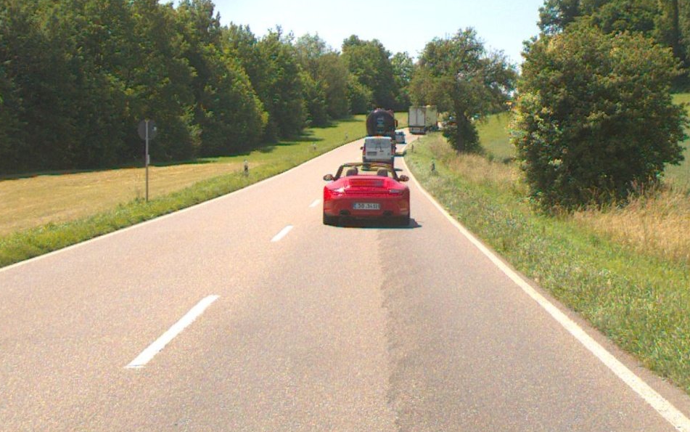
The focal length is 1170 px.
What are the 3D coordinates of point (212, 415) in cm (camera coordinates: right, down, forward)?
(-80, 115, 719)

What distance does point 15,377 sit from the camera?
8490 millimetres

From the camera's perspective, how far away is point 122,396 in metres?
7.71

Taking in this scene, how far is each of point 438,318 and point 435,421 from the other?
4.30 m

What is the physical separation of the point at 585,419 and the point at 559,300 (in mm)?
5699

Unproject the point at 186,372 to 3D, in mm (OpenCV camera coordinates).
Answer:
(-1122, 1055, 8448)

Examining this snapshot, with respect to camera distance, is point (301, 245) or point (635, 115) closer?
point (301, 245)

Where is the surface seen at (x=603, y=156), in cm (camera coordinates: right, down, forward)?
(750, -164, 3370)

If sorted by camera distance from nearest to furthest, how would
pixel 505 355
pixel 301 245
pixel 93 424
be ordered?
1. pixel 93 424
2. pixel 505 355
3. pixel 301 245

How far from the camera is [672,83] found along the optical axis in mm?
34814

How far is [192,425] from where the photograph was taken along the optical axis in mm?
6813

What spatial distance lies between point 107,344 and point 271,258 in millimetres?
7429

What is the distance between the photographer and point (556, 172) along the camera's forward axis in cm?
3395

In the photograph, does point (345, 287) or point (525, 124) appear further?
point (525, 124)

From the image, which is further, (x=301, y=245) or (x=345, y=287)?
(x=301, y=245)

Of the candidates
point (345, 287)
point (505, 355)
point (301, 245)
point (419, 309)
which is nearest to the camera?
point (505, 355)

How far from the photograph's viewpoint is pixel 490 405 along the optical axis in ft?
24.2

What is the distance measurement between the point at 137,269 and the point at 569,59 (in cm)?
2014

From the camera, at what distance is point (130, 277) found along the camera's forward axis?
49.5 feet

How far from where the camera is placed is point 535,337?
33.1 ft

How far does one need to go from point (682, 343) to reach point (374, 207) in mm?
15197

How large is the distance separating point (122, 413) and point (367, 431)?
1535 mm

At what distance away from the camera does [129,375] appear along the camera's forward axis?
8392 millimetres
